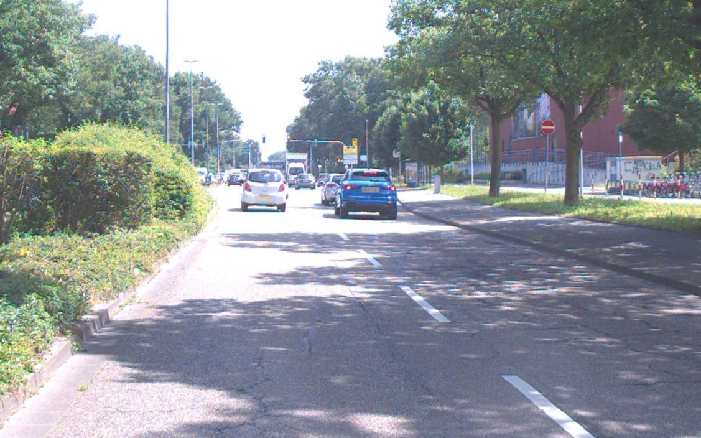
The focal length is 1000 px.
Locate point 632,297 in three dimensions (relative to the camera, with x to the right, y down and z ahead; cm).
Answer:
(341, 90, 1247)

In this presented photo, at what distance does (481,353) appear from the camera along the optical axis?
8644 mm

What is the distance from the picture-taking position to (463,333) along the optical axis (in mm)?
9640

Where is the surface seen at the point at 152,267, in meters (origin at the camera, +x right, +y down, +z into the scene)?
(-2.73, 0.64, 13.73)

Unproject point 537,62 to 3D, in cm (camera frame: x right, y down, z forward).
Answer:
(589, -472, 3195)

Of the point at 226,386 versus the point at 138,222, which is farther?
the point at 138,222

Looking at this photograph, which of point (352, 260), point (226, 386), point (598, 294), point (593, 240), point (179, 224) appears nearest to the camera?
point (226, 386)

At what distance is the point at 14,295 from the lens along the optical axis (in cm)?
790

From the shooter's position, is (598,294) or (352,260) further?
(352,260)

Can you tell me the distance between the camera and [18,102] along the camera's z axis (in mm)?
57949

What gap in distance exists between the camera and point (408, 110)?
79228 mm

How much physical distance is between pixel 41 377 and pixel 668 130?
53.9 metres

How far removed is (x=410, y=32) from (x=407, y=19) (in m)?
0.64

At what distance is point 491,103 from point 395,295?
3333cm

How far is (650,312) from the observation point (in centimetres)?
1120

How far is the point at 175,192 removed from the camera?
2288 cm

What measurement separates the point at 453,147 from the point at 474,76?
1284 inches

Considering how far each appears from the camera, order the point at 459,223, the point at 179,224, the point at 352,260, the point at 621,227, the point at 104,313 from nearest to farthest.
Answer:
the point at 104,313
the point at 352,260
the point at 179,224
the point at 621,227
the point at 459,223

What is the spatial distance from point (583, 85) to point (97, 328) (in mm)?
24312

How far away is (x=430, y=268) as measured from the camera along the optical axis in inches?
627

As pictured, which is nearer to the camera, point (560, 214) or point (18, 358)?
point (18, 358)

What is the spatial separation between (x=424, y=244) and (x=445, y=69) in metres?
21.3

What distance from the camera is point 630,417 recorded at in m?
6.44
